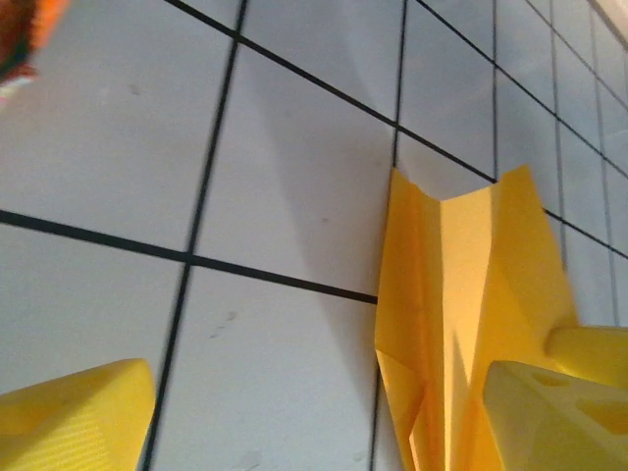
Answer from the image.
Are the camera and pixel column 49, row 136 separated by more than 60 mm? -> yes
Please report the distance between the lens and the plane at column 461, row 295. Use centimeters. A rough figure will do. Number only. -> 20
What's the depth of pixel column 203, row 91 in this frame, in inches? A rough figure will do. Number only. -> 6
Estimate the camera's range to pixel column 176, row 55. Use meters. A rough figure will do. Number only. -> 0.15
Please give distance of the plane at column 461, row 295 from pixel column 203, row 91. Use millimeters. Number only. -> 155
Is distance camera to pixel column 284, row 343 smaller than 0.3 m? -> yes
